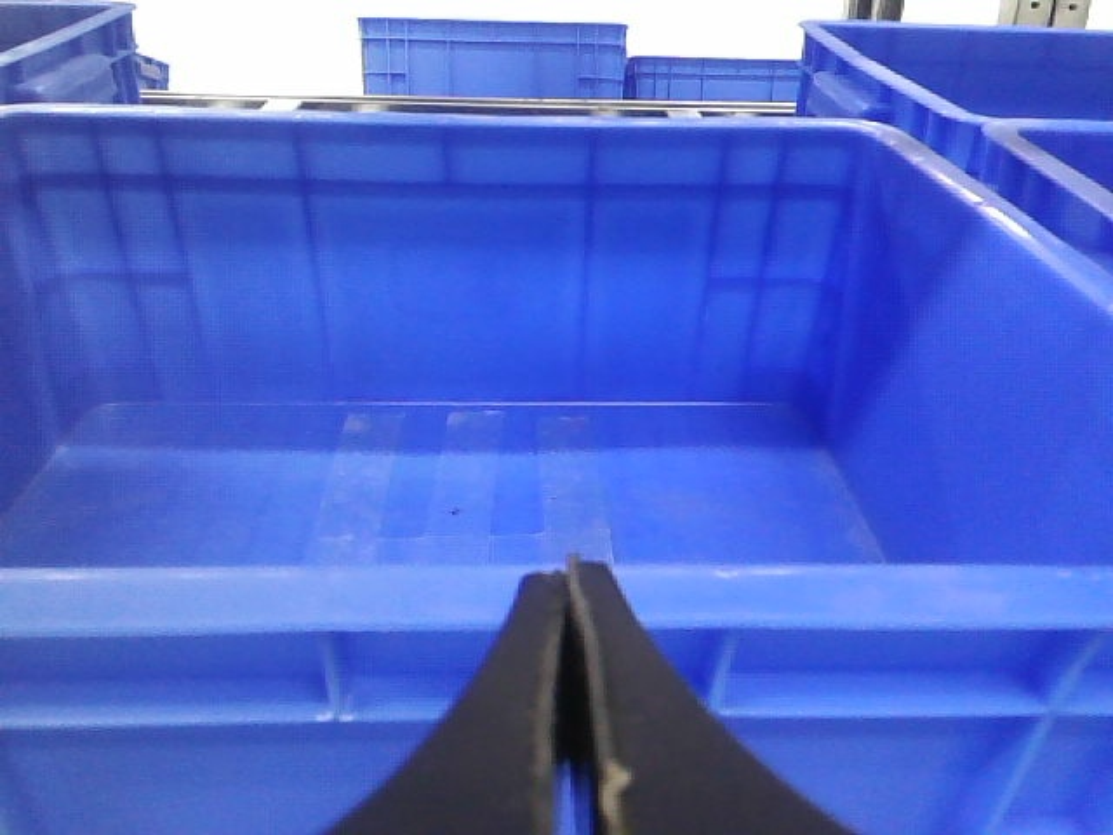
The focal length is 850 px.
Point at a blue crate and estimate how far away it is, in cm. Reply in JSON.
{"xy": [515, 60], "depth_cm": 101.2}
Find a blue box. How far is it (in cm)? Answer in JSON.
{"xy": [63, 51], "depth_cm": 51.3}
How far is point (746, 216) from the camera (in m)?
0.406
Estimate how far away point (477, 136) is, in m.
0.386
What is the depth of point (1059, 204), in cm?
33.3
